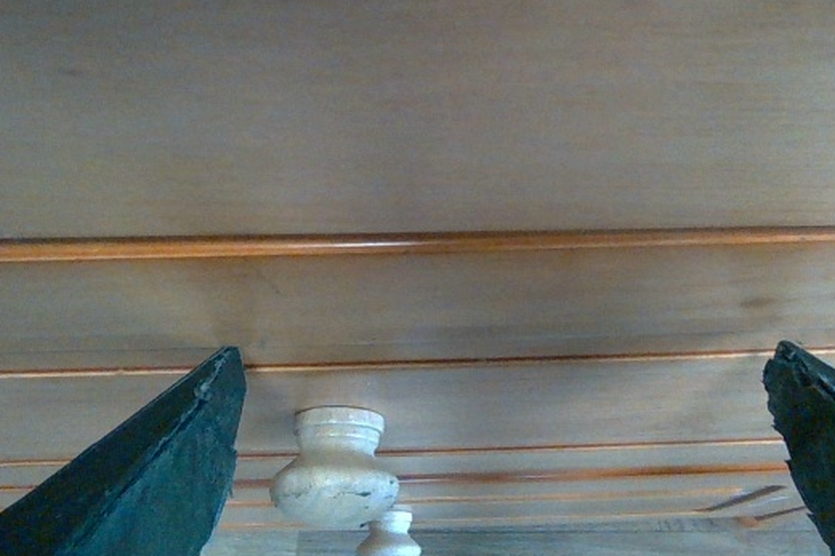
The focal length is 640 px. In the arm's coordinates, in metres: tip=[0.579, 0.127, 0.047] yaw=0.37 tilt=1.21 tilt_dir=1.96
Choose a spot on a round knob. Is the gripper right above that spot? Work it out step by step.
Round knob: at (337, 463)
Spot straight below the gripper: (493, 350)
Error right in the picture ~ -0.027 m
Error up in the picture ~ -0.010 m
Picture right, in the arm's axes = (cos(yaw), sin(yaw)) = (cos(0.37), sin(0.37)) = (0.932, 0.362)
Picture up, in the arm's axes = (-sin(yaw), cos(yaw)) = (-0.362, 0.932)
Move = error right * picture right + error up * picture up = -0.027 * (0.932, 0.362) + (-0.010) * (-0.362, 0.932) = (-0.022, -0.019) m
Target = tip + move = (0.579, 0.127) + (-0.022, -0.019) = (0.557, 0.108) m
Length of the move = sqrt((-0.022)**2 + (-0.019)**2) = 0.029 m
Lined up (within 0.02 m)? 0.029 >= 0.02, so no
